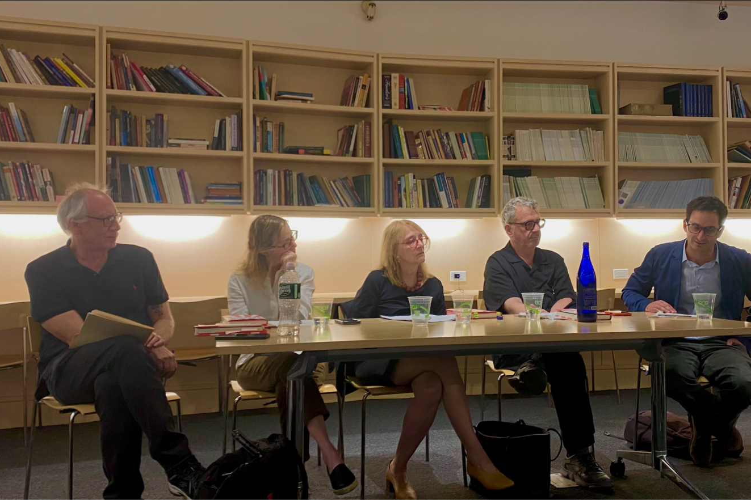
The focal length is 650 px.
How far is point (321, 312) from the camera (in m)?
2.56
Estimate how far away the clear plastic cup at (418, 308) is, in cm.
248.6
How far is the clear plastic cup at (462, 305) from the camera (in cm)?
266.8
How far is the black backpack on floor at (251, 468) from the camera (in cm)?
213.1
